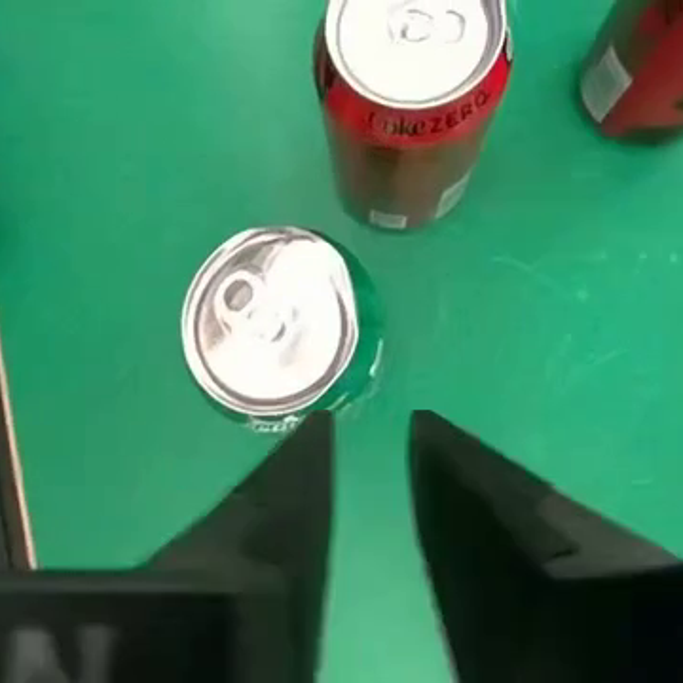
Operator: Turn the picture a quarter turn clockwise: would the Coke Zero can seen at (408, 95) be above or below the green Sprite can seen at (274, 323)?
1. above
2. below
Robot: 2. below
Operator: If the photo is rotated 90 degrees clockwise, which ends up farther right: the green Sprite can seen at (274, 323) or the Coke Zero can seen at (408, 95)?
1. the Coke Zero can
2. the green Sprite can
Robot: 1. the Coke Zero can
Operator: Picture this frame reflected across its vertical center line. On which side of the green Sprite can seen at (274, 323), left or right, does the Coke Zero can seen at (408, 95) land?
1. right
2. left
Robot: 2. left
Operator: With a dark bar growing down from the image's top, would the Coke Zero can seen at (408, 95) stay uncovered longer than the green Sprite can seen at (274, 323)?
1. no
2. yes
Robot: 1. no
